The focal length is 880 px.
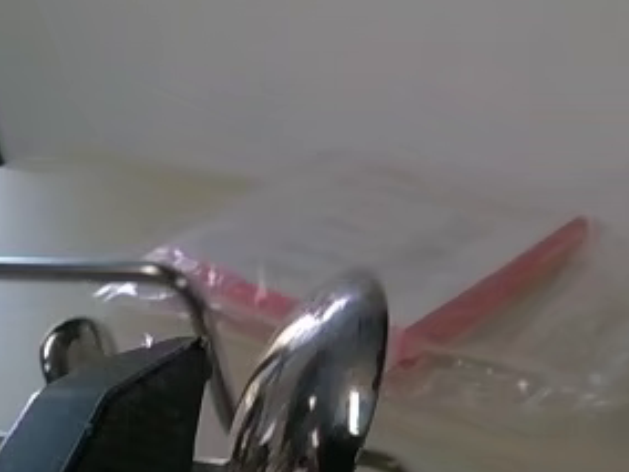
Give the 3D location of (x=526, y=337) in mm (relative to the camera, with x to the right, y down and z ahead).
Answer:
(112, 54, 453)

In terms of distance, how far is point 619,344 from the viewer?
42.9 centimetres

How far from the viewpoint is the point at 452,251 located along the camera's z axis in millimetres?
552

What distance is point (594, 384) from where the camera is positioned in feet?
1.324

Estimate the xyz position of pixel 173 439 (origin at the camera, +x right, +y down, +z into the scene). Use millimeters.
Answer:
(-14, 21, 88)

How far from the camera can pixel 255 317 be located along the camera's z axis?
514mm

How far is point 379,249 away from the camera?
571 millimetres

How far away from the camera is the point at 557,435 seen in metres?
0.374

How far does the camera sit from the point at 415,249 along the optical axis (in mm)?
563

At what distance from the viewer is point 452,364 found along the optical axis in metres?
0.439

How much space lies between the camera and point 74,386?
79 millimetres
